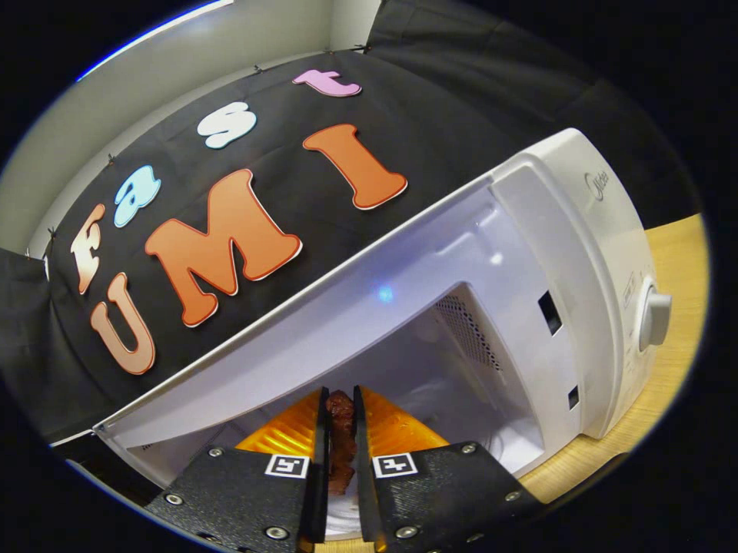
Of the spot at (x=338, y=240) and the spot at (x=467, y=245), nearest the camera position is the spot at (x=467, y=245).
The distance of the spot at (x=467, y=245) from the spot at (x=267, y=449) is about 11 cm.
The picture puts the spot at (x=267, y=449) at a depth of 6 cm.
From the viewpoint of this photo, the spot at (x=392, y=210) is 54 cm away.
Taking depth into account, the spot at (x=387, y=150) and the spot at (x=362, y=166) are 10 cm apart.
